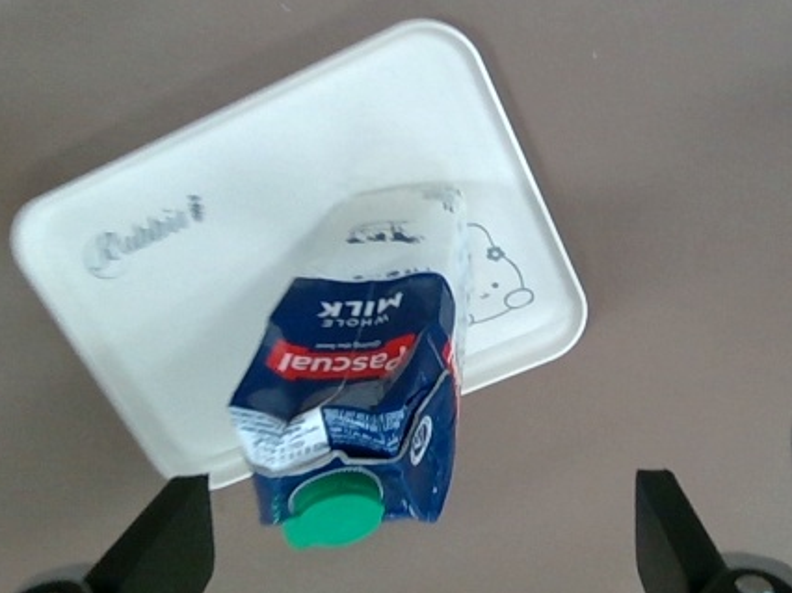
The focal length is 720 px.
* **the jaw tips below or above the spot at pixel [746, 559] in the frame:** above
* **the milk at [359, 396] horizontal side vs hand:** left
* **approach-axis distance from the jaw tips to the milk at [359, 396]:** 0.08 meters
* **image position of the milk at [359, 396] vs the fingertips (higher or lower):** higher
